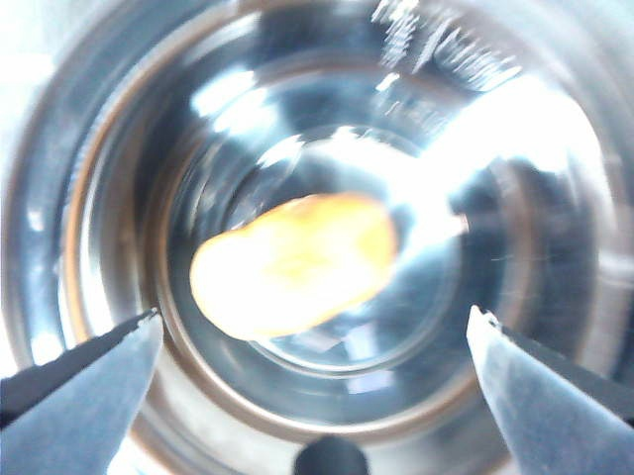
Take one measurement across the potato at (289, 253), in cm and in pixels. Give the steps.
Physical size ≈ 5.3 cm
Endpoints: (269, 211), (322, 322)
Apparent size = √((322 − 269)² + (322 − 211)²) = 123 px
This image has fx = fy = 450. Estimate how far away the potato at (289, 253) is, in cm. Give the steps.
Depth = focal length × physical size ÷ apparent size = 450 × 5.3 ÷ 123 = 19.4 cm
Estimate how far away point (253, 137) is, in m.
0.226
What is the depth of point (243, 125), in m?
0.220
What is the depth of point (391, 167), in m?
0.232
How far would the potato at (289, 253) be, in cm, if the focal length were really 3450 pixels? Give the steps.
Depth = focal length × physical size ÷ apparent size = 3450 × 5.3 ÷ 123 = 148.7 cm
